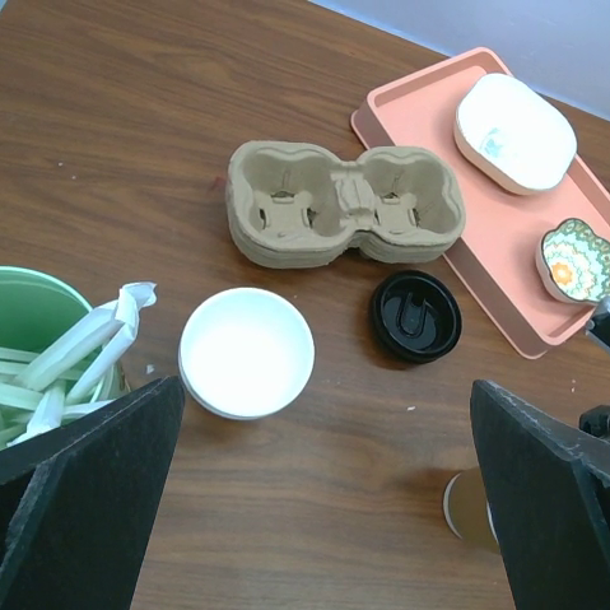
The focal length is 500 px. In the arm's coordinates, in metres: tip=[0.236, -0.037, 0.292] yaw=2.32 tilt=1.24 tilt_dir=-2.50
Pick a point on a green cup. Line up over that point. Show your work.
Green cup: at (19, 308)
Spot straight below the gripper: (234, 466)
Offset right in the image ≈ -0.135 m
Offset up in the image ≈ 0.071 m
Image right, in the arm's axes = (cos(yaw), sin(yaw)) = (cos(2.32), sin(2.32)) = (-0.681, 0.732)
Image up, in the arm's axes = (-sin(yaw), cos(yaw)) = (-0.732, -0.681)
Move = offset right · image right + offset up · image up = -0.135 · (-0.681, 0.732) + 0.071 · (-0.732, -0.681) = (0.040, -0.147) m
New position = tip + move = (0.236, -0.037) + (0.040, -0.147) = (0.276, -0.184) m
Distance to move = √(0.040² + (-0.147)²) = 0.152 m
Lined up before moving (within 0.02 m)? 0.152 ≥ 0.02, so no
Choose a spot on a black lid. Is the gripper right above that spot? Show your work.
Black lid: at (415, 317)
Spot straight below the gripper: (234, 466)
Offset right in the image ≈ 0.158 m
Offset up in the image ≈ 0.139 m
Image right, in the arm's axes = (cos(yaw), sin(yaw)) = (cos(2.32), sin(2.32)) = (-0.681, 0.732)
Image up, in the arm's axes = (-sin(yaw), cos(yaw)) = (-0.732, -0.681)
Move = offset right · image right + offset up · image up = 0.158 · (-0.681, 0.732) + 0.139 · (-0.732, -0.681) = (-0.209, 0.021) m
New position = tip + move = (0.236, -0.037) + (-0.209, 0.021) = (0.027, -0.016) m
Distance to move = √((-0.209)² + 0.021²) = 0.210 m
Lined up (within 0.02 m)? 0.210 ≥ 0.02, so no
